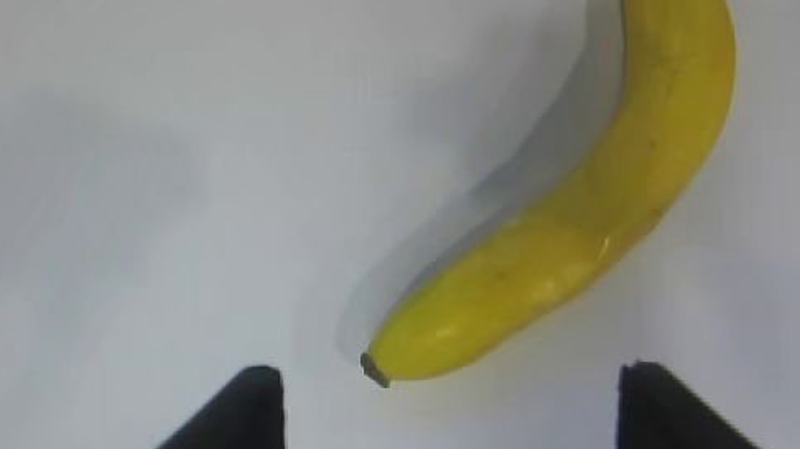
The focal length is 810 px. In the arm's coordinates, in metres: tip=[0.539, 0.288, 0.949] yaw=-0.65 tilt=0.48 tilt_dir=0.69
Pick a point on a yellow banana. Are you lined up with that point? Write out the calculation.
Yellow banana: at (593, 180)
Going straight down, the gripper lands at: (392, 348)
Gap right in the picture ≈ 0.066 m
Gap up in the picture ≈ 0.057 m
Picture right, in the arm's axes = (cos(yaw), sin(yaw)) = (cos(-0.65), sin(-0.65)) = (0.796, -0.605)
Picture up, in the arm's axes = (-sin(yaw), cos(yaw)) = (0.605, 0.796)
Move = gap right × picture right + gap up × picture up = 0.066 × (0.796, -0.605) + 0.057 × (0.605, 0.796) = (0.087, 0.005) m
Target = tip + move = (0.539, 0.288) + (0.087, 0.005) = (0.626, 0.293) m
Distance to move = √(0.087² + 0.005²) = 0.087 m
Lined up (within 0.02 m)? 0.087 ≥ 0.02, so no
